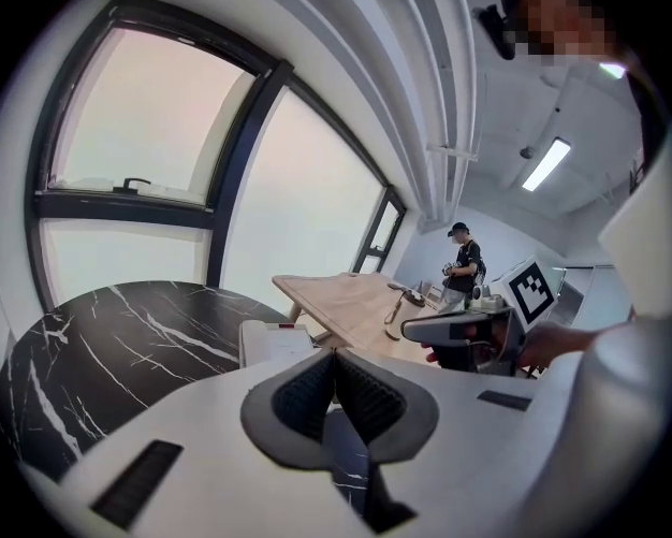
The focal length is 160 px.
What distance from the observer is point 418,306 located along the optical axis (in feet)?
1.668

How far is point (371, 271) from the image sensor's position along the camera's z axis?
2.642 m

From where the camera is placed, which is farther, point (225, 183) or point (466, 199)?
point (466, 199)

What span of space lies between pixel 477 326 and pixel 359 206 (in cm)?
165.4

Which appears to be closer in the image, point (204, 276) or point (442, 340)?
point (442, 340)

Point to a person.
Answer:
[463,262]

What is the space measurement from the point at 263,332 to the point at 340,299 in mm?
472

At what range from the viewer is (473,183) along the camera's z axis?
8.280 ft

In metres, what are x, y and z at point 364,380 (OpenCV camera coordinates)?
(0.015, 0.058, 0.074)

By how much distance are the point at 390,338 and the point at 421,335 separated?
0.452m

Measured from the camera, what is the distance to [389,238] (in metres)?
2.566

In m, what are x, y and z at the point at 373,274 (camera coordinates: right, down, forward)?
(0.351, 0.051, 1.515)

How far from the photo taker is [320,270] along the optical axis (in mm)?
1596

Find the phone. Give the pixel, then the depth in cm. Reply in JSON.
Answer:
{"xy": [274, 344], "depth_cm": 30.7}

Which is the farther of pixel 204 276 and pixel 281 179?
pixel 281 179

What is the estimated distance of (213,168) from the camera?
1.892 ft

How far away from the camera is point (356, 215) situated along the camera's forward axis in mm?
1656

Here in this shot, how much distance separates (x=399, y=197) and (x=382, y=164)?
83.5 cm

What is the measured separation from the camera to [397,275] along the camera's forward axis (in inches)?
127.29
